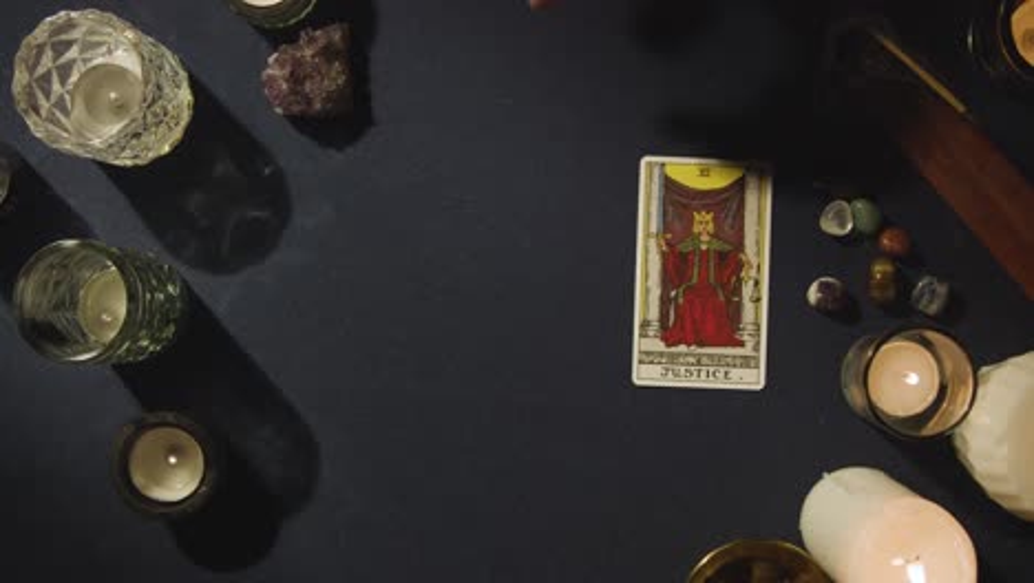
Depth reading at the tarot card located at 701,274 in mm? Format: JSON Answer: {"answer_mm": 800}
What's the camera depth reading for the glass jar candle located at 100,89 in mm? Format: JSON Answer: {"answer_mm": 788}
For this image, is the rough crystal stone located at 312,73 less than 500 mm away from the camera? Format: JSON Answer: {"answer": false}
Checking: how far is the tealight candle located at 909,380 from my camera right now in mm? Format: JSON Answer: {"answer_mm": 772}
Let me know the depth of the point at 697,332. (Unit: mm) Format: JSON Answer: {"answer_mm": 800}
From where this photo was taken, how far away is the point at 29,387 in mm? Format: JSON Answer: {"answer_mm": 803}
